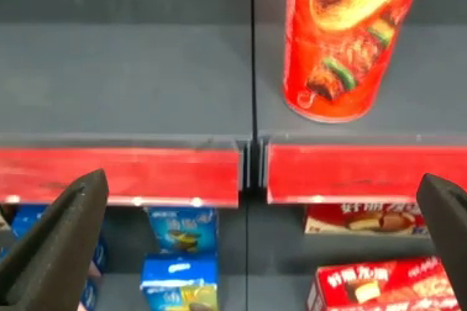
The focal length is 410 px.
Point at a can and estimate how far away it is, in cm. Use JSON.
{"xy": [346, 8], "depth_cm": 21.7}
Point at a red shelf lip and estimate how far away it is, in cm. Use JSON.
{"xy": [159, 177], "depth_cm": 28.1}
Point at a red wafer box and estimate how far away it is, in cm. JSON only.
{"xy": [368, 296], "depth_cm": 53.3}
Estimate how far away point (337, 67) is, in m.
0.245
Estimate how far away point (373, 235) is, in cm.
70.4
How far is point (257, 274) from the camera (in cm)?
66.3
